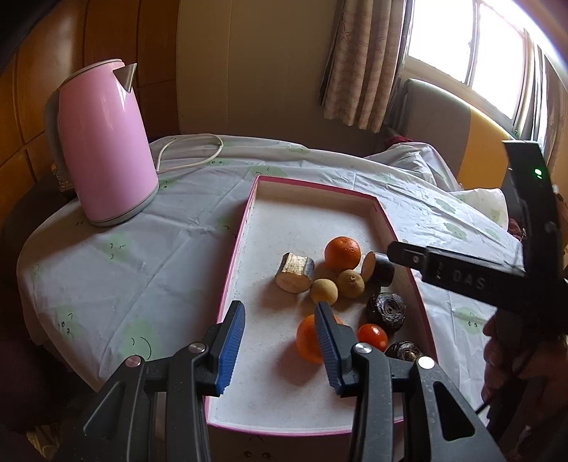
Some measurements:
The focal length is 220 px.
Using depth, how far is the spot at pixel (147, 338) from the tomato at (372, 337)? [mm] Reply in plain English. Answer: Looks like 197mm.
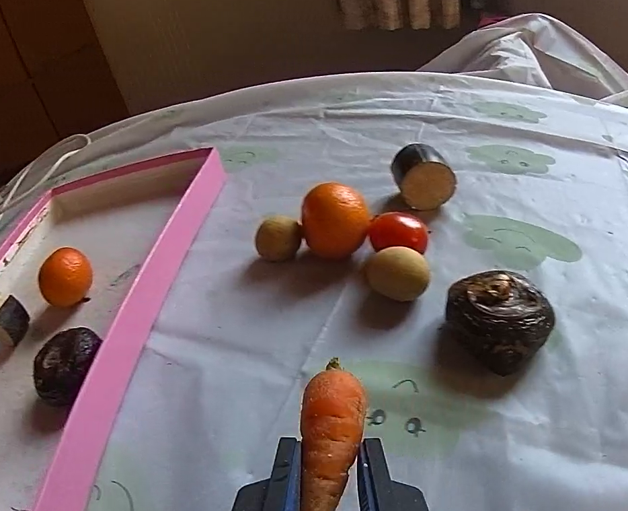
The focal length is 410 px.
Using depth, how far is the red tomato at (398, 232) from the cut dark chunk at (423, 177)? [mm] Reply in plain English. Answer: Looks like 51mm.
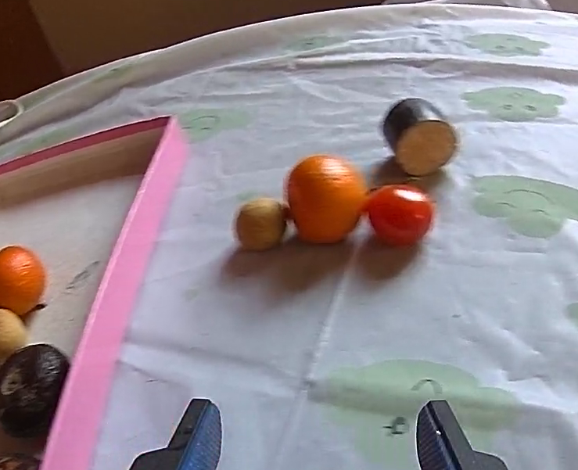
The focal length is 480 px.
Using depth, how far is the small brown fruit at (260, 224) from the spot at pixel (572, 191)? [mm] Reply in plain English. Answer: Looks like 158mm.
